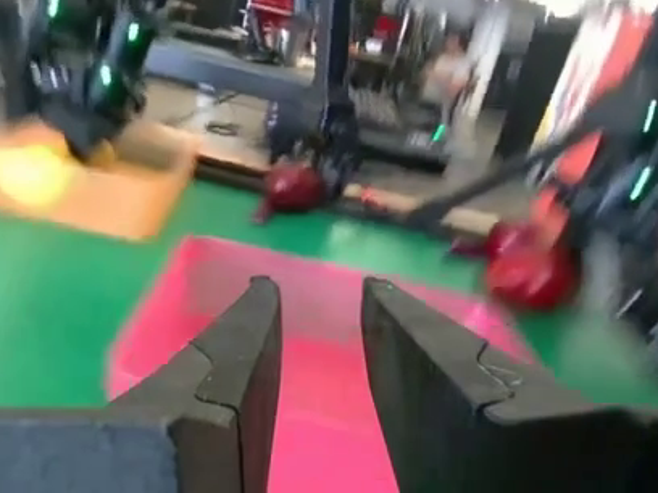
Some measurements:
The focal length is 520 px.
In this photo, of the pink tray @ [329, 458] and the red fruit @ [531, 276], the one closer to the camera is the pink tray.
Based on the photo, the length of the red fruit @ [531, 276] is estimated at 102 mm.
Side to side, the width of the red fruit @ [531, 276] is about 70 mm.
